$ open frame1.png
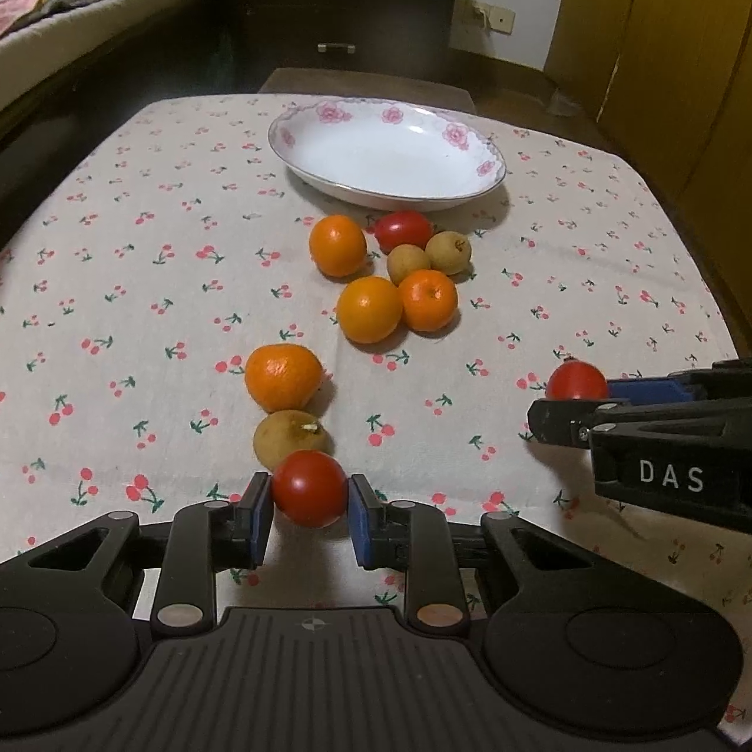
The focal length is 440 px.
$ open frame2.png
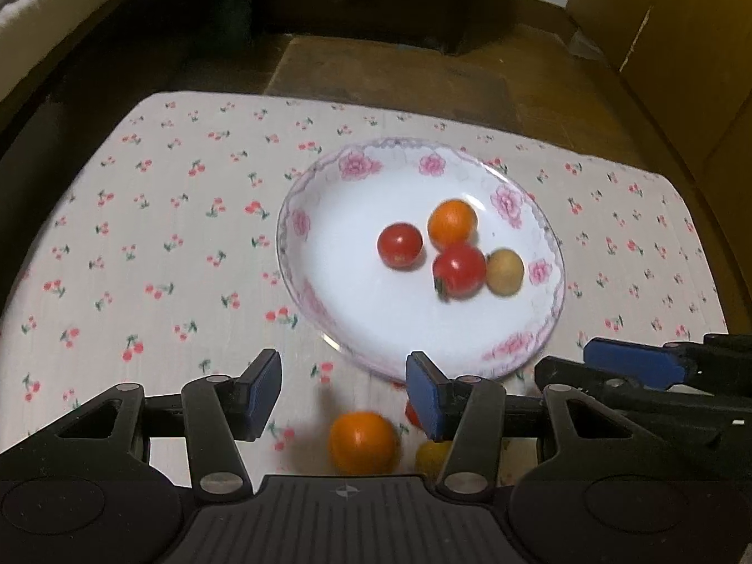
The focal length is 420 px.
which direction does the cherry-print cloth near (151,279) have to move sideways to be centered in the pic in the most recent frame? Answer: Right
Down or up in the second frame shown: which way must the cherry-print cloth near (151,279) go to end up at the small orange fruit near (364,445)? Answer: Down
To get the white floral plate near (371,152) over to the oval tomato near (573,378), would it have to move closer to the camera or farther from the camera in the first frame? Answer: Closer
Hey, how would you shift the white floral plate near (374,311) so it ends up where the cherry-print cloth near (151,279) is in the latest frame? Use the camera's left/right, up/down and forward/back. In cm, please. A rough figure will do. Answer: 14 centimeters to the left / 2 centimeters up / 0 centimeters forward
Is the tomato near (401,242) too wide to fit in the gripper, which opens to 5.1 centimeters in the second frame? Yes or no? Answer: No
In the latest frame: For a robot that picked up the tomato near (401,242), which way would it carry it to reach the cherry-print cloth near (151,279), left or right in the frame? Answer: Left
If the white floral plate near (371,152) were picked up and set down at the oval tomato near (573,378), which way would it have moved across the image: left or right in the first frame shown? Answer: Right
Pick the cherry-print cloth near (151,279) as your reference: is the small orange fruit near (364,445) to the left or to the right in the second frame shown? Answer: Right
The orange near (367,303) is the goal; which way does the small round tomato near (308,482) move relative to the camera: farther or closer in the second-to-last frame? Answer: Farther
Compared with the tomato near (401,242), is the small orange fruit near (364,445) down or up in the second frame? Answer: Down
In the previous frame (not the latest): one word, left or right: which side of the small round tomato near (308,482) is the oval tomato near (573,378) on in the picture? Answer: Right
